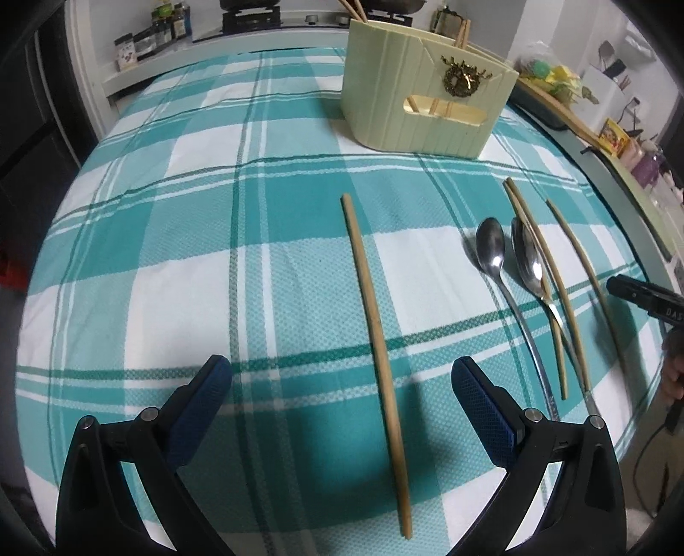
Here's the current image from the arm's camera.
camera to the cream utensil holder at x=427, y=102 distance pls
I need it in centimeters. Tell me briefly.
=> Along the camera's viewing axis, the cream utensil holder at x=427, y=102 is 18.9 centimeters out.
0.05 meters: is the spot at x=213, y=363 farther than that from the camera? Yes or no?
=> Yes.
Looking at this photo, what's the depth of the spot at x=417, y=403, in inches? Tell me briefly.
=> From the viewpoint of this photo, the spot at x=417, y=403 is 5.1 inches away.
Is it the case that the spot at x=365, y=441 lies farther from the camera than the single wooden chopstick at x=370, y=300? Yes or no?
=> No.
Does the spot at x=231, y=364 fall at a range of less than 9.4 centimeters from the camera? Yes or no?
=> No.
